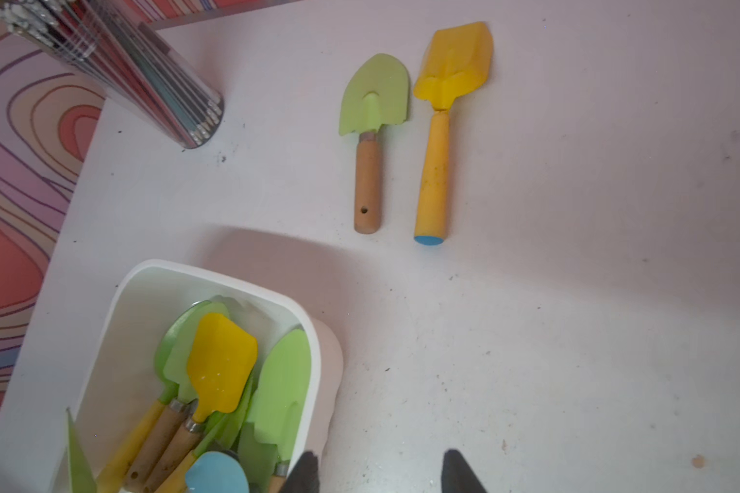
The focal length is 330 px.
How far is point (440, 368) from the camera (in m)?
0.264
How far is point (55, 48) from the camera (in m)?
0.296
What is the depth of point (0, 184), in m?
0.496
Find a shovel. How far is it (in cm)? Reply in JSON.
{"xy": [376, 95], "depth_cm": 32.1}
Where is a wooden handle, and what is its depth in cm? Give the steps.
Location: (369, 148)
Opposite edges: (367, 233), (370, 132)
Size in the image = sqrt((370 - 367)^2 + (233 - 132)^2) = 101 px
Real size ≈ 9.2 cm
Distance from the camera = focal length * real size / size in the image = 330 * 9.2 / 101 = 30.1 cm
